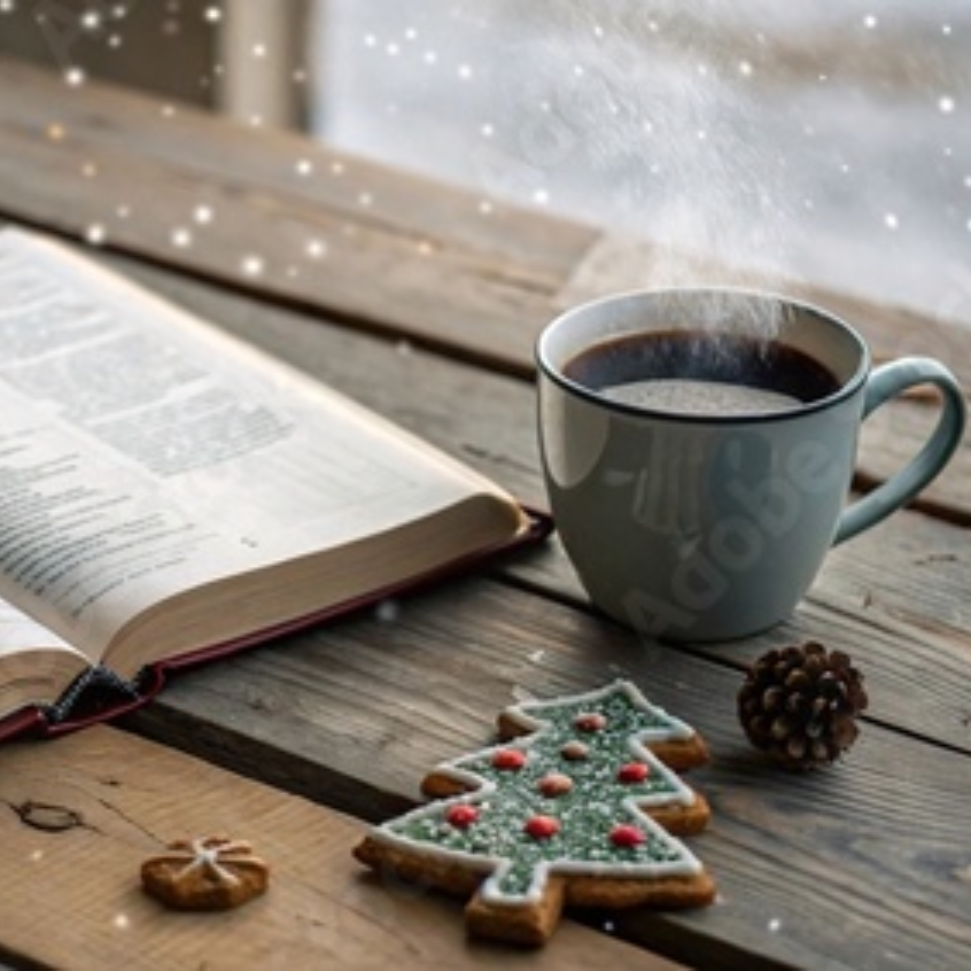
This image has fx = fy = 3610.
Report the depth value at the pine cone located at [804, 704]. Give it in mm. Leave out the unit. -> 900
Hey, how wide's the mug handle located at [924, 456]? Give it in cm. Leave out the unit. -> 2.6
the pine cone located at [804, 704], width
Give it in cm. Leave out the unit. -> 3.2
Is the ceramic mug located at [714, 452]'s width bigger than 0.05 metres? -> yes
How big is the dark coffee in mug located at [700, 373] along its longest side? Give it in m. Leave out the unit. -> 0.073
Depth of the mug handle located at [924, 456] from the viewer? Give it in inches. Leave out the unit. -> 38.2
